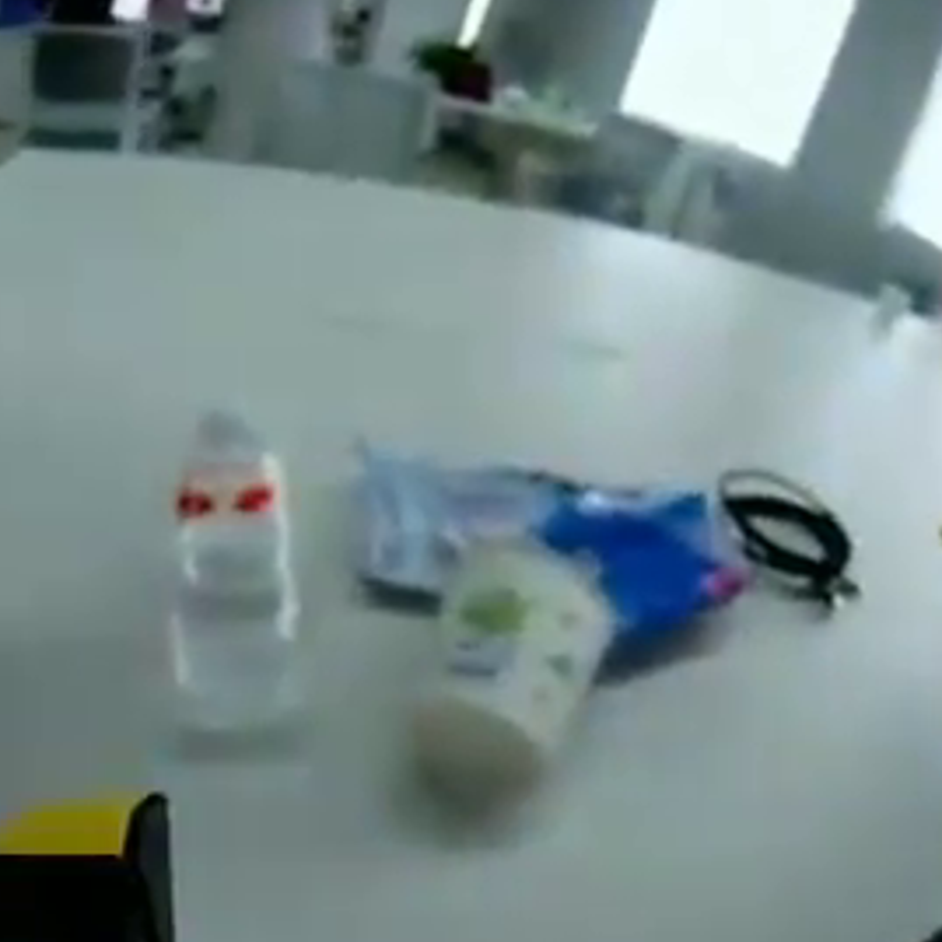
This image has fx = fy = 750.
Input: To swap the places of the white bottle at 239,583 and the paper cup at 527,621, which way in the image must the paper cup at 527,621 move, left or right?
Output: Left.
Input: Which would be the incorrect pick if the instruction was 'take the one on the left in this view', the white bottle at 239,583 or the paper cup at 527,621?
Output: The paper cup.
